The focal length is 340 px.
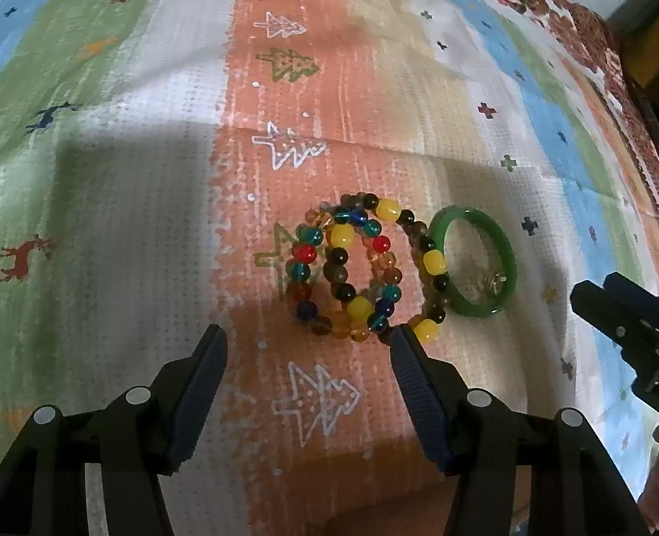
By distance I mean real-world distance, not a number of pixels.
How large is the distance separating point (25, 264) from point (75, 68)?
137 mm

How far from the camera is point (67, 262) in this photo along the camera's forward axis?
0.401 feet

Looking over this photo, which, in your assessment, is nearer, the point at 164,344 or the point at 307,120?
the point at 164,344

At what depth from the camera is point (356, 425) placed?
0.150 m

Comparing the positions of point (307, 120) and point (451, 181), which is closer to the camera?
point (307, 120)

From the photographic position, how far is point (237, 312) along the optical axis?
148 millimetres

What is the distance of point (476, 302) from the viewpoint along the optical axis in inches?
7.85

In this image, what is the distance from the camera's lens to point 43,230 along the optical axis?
0.395ft

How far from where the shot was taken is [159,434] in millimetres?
65

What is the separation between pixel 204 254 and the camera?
0.493ft

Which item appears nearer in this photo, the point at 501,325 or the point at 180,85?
the point at 180,85

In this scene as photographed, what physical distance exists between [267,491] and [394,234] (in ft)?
0.487

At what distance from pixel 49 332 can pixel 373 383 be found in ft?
0.510

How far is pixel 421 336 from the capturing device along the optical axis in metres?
0.173

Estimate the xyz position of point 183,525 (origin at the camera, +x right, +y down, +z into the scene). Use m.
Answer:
(-0.060, 0.112, 0.104)

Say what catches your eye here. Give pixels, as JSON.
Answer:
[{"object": "small clear ring", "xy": [493, 281]}]

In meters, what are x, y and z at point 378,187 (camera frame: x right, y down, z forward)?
(0.030, -0.048, 0.198)

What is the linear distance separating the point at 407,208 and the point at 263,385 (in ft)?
0.431
